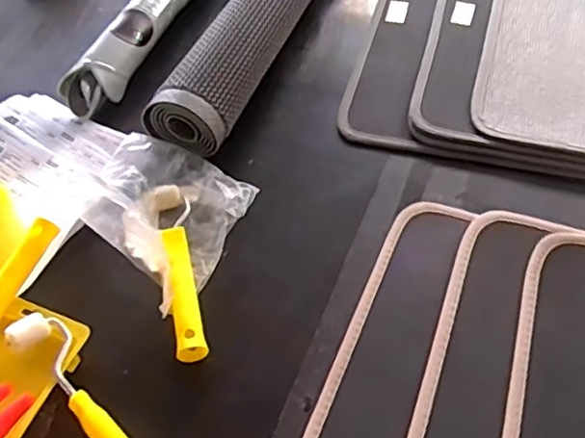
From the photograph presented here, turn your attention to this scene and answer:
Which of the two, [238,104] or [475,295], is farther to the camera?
[238,104]

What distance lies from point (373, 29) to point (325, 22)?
0.220 ft

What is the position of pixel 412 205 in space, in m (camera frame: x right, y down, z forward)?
(0.126, -0.015, 0.672)

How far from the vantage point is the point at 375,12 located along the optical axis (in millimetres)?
859

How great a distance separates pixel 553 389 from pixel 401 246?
7.24 inches

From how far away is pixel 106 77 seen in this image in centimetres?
74.0

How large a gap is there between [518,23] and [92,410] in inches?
26.20

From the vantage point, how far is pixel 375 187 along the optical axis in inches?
27.42

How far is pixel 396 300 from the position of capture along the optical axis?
60.7 cm

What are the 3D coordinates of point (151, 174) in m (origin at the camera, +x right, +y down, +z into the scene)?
(-0.154, -0.049, 0.698)

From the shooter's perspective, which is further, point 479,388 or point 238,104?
point 238,104

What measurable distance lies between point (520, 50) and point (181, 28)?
439 millimetres

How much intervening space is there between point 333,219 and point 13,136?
1.196 feet

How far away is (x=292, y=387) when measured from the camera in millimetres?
567

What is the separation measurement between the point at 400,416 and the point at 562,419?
0.128 m

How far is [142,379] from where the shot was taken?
1.881 feet

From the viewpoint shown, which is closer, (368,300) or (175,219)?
(368,300)

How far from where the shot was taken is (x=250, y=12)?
791 mm

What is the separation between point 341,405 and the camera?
55.2cm

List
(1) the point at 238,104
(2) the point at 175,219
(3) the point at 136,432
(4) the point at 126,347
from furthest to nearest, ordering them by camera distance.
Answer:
(1) the point at 238,104
(2) the point at 175,219
(4) the point at 126,347
(3) the point at 136,432

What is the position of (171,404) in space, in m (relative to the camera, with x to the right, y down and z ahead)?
(-0.104, 0.157, 0.562)

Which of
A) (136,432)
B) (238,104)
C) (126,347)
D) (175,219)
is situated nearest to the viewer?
(136,432)

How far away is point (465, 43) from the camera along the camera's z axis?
2.618ft
